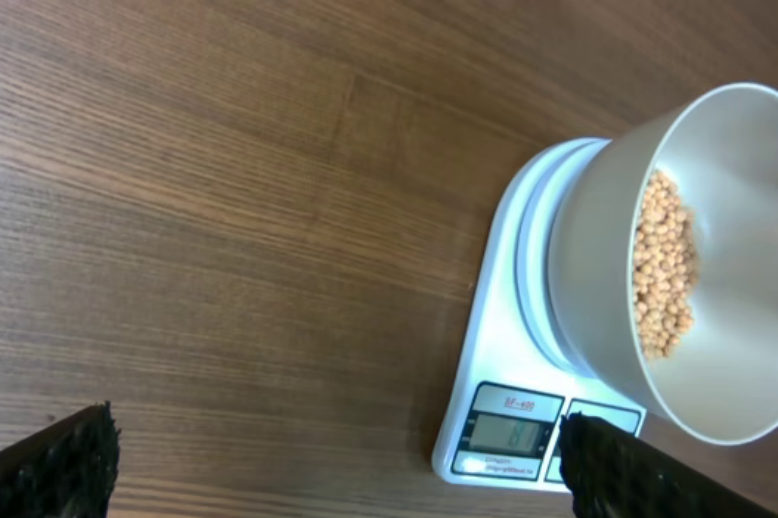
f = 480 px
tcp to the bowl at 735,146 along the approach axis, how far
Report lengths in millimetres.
190 millimetres

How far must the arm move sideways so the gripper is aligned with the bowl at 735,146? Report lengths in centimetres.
right: 21.0 centimetres

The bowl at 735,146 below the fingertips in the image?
no

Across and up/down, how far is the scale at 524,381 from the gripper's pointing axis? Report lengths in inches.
right: 3.9 inches, then down: 4.1 inches

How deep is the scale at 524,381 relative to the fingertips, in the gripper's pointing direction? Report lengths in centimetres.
14.3 centimetres

